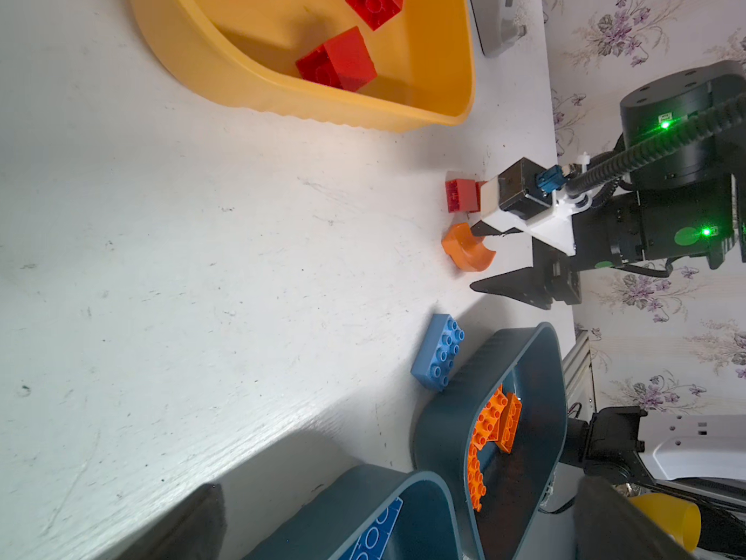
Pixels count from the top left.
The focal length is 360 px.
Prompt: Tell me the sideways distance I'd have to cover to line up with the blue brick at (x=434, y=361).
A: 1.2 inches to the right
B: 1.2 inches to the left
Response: A

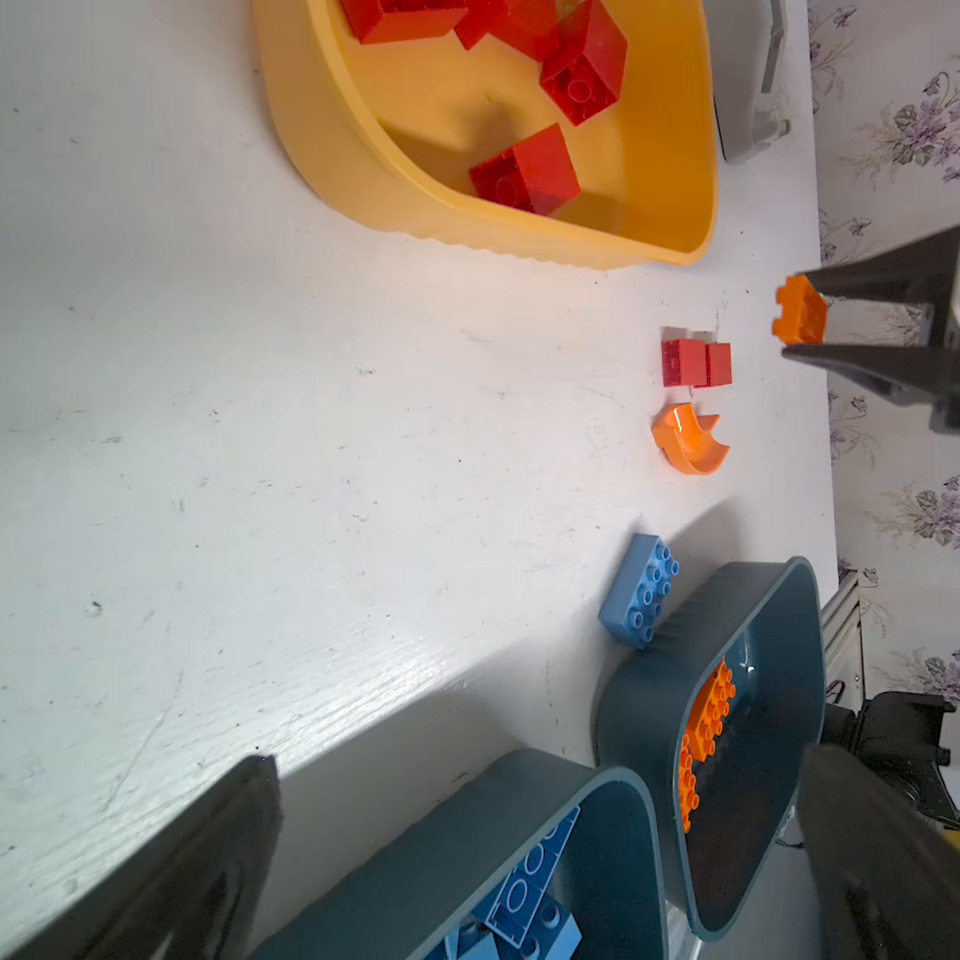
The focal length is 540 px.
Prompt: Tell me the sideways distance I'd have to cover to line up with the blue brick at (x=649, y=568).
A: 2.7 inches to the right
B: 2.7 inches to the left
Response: A

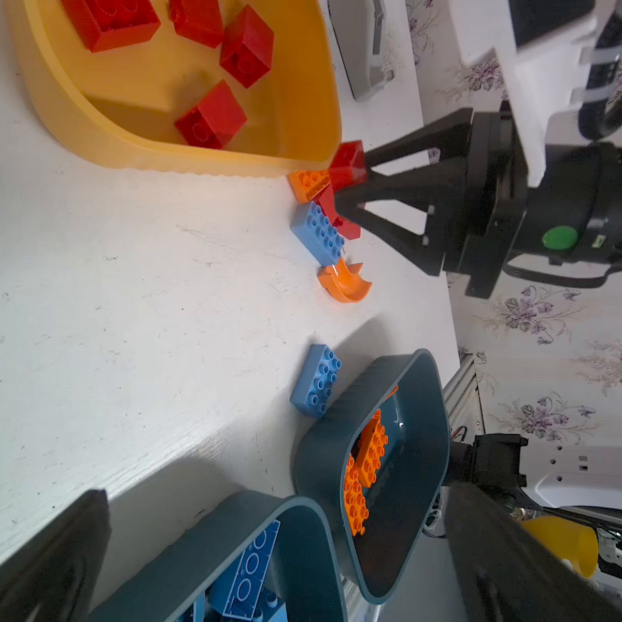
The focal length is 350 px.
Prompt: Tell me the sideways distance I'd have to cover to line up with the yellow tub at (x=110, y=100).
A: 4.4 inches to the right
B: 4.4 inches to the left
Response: B

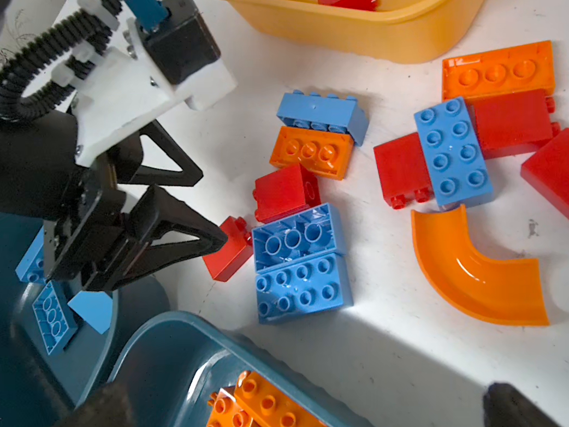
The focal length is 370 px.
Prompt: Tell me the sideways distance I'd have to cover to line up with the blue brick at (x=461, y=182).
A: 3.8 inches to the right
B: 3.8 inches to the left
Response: A

